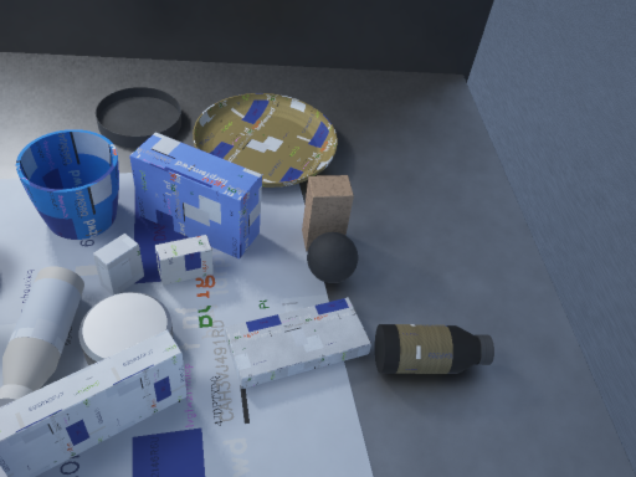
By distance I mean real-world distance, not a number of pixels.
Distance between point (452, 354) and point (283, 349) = 16.4 cm
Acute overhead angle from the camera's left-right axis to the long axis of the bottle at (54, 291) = 89°
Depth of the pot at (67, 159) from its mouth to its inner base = 7.7 cm
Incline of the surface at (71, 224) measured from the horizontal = 80°
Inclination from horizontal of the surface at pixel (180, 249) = 2°
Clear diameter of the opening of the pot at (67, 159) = 9.5 cm
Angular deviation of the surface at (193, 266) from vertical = 0°
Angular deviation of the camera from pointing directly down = 43°
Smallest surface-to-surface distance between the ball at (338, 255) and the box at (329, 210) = 0.7 cm
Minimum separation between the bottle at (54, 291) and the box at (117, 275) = 1.8 cm
